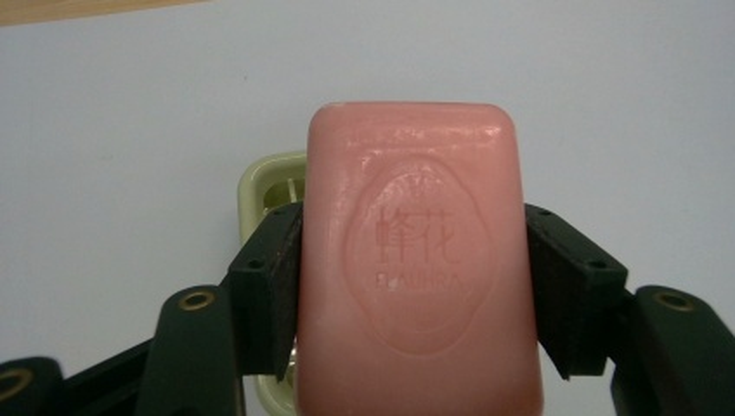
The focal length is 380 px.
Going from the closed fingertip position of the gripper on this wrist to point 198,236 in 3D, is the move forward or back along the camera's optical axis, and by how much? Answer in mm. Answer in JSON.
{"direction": "forward", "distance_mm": 86}

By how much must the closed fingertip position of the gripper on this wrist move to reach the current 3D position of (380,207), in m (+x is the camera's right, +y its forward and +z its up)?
(-0.007, -0.033, 0.008)

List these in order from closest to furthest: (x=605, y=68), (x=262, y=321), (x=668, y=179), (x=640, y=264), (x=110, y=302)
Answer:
(x=262, y=321)
(x=110, y=302)
(x=640, y=264)
(x=668, y=179)
(x=605, y=68)

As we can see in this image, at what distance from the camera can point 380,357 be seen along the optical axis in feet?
0.24

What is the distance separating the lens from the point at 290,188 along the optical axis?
0.641ft

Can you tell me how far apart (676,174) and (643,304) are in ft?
0.75

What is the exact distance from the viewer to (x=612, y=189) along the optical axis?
227mm

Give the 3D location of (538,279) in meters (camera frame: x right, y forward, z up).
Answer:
(0.037, 0.082, -0.016)

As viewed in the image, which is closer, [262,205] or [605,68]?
[262,205]

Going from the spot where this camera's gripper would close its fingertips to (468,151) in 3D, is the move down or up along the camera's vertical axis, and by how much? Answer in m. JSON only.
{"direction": "up", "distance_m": 0.020}

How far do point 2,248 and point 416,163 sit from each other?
227 mm

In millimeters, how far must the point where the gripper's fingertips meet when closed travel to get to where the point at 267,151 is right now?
139

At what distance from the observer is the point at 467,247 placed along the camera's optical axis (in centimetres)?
7.9

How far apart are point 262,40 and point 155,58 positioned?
74mm

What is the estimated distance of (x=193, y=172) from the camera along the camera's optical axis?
0.22 meters

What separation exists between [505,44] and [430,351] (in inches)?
10.75

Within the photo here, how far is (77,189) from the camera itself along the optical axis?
0.683 ft

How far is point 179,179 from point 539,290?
200 millimetres

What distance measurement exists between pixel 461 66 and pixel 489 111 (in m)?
0.20

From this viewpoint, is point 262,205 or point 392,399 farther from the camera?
point 262,205

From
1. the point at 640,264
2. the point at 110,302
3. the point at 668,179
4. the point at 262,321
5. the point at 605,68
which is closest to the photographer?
the point at 262,321

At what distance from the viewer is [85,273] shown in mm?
187

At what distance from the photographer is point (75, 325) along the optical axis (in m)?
0.18

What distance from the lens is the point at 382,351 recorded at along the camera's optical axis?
0.07 m

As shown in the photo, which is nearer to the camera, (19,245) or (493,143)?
(493,143)

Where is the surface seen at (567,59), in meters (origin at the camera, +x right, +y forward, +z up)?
(0.149, 0.278, 0.110)

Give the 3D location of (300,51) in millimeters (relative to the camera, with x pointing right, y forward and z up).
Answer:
(-48, 267, 112)
